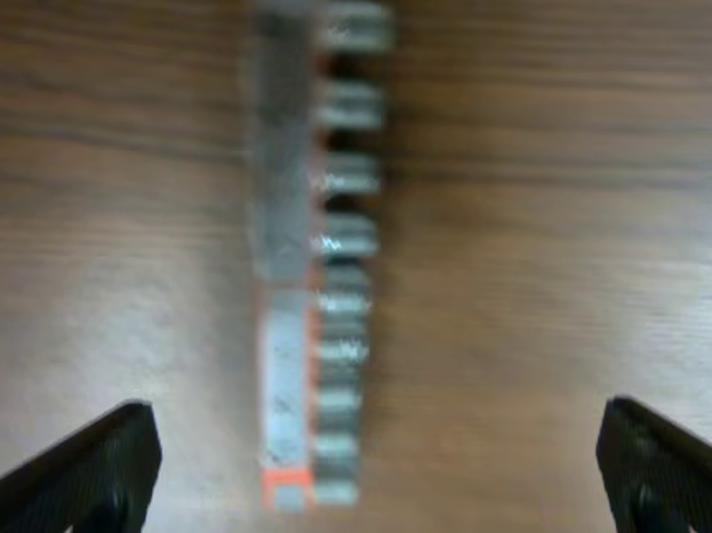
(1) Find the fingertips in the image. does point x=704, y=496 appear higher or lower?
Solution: lower
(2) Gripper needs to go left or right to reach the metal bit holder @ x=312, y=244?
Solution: left
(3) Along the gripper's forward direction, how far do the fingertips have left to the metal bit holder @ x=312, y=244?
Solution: 0.7 in
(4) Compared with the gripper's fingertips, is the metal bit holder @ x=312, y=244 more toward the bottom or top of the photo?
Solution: top
